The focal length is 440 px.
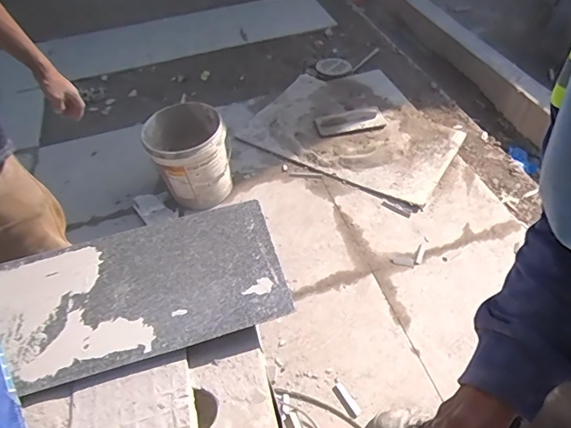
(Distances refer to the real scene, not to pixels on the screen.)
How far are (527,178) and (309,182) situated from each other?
90.2 cm

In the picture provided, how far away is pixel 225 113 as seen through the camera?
6.840ft

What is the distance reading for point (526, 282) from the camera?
0.350 metres

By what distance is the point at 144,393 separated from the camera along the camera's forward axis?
1.628 ft

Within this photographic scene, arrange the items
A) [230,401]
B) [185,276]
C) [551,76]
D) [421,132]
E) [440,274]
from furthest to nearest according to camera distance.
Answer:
[551,76], [421,132], [440,274], [185,276], [230,401]

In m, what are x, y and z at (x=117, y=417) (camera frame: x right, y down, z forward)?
(-0.183, 0.222, 0.479)

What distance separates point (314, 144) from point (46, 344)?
1.544m

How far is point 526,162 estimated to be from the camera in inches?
80.07

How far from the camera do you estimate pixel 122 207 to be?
5.729 ft

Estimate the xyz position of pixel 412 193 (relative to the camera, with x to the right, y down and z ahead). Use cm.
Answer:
(49.2, -8.1, 168.5)

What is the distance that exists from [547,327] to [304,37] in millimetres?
2559

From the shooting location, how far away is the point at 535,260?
355 mm

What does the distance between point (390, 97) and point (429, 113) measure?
22.5 centimetres

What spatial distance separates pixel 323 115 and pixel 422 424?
140.5 cm

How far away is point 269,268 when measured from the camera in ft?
1.886

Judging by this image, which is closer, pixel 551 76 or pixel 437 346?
pixel 437 346

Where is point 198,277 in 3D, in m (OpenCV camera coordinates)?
(-0.114, 0.083, 0.572)

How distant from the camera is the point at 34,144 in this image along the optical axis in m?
2.034

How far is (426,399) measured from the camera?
1.177 meters

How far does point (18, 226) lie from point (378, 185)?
1.262 m

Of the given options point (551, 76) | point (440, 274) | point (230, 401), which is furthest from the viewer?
point (551, 76)

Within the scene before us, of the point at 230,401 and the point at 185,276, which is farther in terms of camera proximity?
the point at 185,276

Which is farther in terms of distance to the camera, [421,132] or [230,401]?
[421,132]
